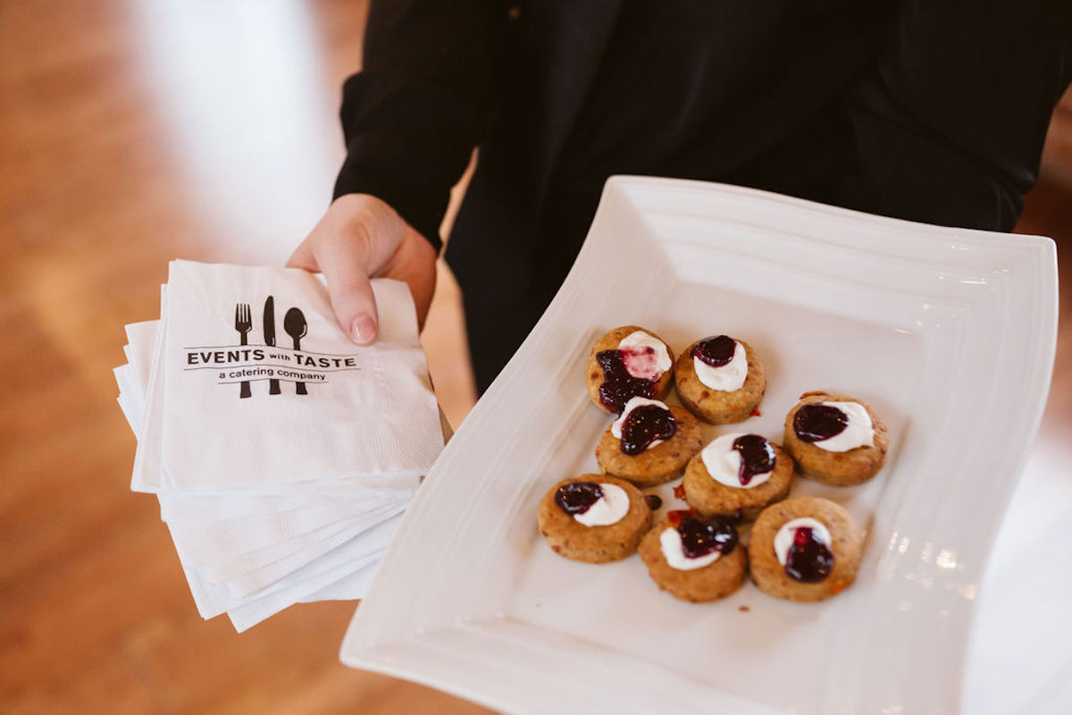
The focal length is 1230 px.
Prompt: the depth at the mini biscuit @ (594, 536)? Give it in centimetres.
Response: approximately 54 cm

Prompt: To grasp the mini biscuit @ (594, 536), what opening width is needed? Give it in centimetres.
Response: approximately 5 cm

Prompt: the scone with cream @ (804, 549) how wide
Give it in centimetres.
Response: approximately 5 cm

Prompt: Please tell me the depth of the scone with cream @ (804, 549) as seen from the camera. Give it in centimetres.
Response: approximately 53 cm

